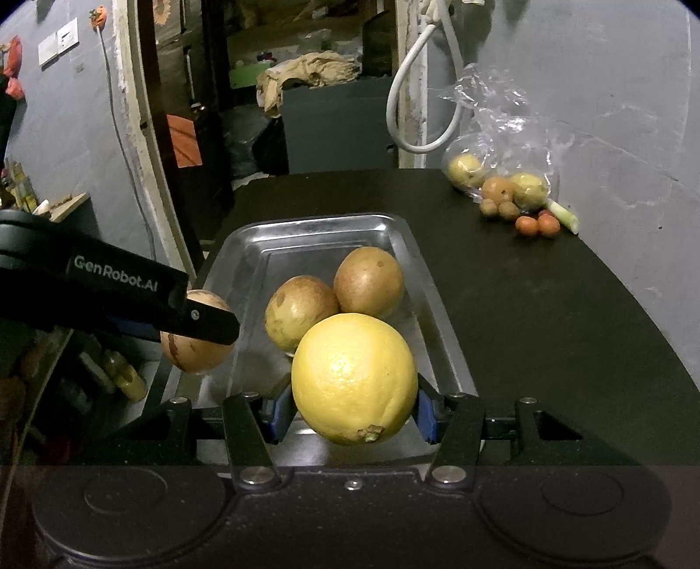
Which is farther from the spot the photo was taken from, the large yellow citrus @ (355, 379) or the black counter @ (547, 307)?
That would be the black counter.
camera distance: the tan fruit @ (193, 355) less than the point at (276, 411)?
no
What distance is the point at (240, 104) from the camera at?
Roughly 159.9 cm from the viewpoint.
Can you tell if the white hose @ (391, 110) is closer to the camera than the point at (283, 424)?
no
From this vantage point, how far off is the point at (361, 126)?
Close to 107.3 cm.
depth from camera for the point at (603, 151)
Around 28.5 cm.
